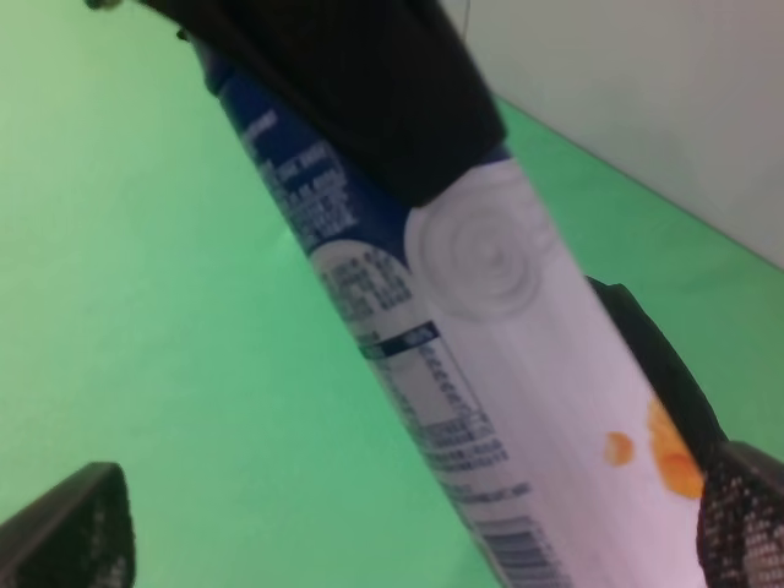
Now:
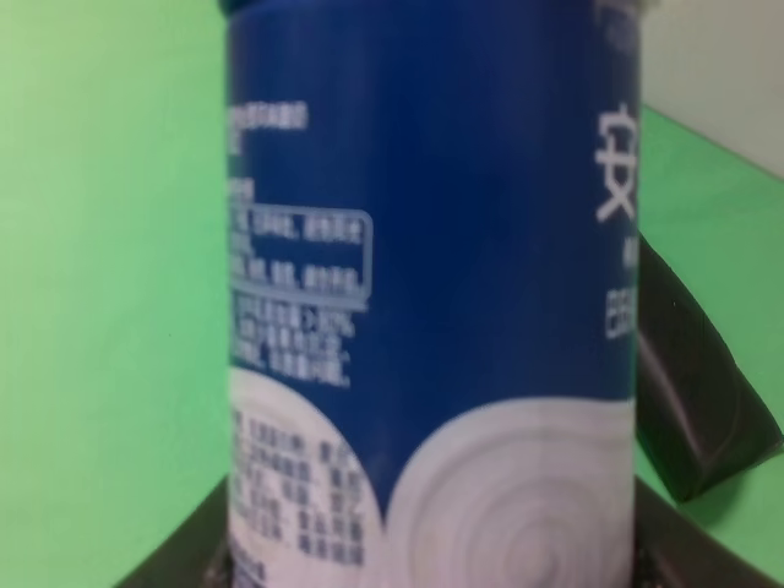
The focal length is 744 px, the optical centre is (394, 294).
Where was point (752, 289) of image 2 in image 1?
[742, 352]
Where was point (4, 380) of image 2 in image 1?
[43, 400]
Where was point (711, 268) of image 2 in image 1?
[703, 331]
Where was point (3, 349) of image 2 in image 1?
[43, 371]
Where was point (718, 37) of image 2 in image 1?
[714, 120]
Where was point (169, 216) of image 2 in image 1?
[202, 256]
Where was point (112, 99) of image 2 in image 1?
[153, 147]
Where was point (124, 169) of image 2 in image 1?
[162, 211]
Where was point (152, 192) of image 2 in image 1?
[188, 234]
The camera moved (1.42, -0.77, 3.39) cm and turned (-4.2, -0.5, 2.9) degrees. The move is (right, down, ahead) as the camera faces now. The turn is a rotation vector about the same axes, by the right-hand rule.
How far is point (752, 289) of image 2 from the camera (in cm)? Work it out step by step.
Match in image 1: (742, 352)
Lens distortion: small
Without the rotation = (742, 352) rotated by (4.2, 0.5, -2.9) degrees = (750, 280)
Shift in y = 280 - 289 = -9 px, too small to triangulate
Estimated depth: about 50.7 cm
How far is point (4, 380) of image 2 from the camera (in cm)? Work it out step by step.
Match in image 1: (43, 400)
Lens distortion: small
Without the rotation = (43, 400) rotated by (4.2, 0.5, -2.9) degrees = (58, 362)
Shift in x = 58 - 4 = 54 px
Pixels from centre = 58 - 394 = -336 px
Depth = (focal length * move right - pixels from centre * move ahead) / shift = (744 * 1.42 - (-336) * 3.39) / 54 = (1056.48 - (-1139.04)) / 54 = 2195.52 / 54 = 40.7 cm
